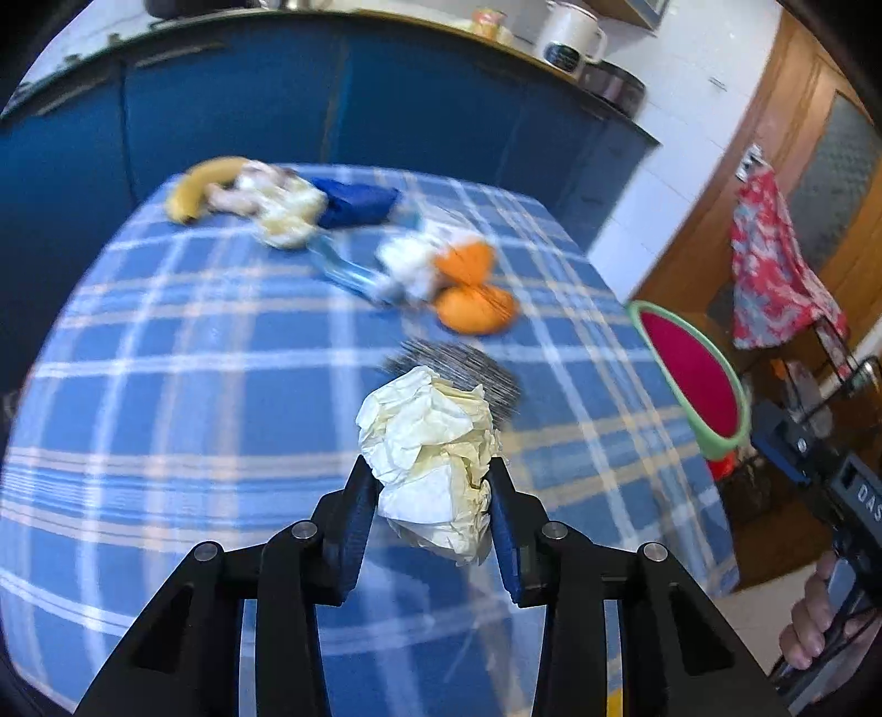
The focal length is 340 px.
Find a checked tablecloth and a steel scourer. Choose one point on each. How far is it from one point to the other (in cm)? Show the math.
Checked tablecloth: at (193, 386), depth ≈ 15.9 cm
Steel scourer: at (469, 373), depth ≈ 17.1 cm
Gap in the image plane ≈ 15.5 cm
Depth gap = 17.1 - 15.9 = 1.2 cm
Total distance = √(gap in the image plane² + depth gap²) = √(15.5² + 1.2²) = 15.5 cm
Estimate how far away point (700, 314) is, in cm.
103.9
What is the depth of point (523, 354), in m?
0.241
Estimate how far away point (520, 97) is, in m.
0.594
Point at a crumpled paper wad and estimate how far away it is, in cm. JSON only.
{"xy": [430, 447], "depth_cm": 9.9}
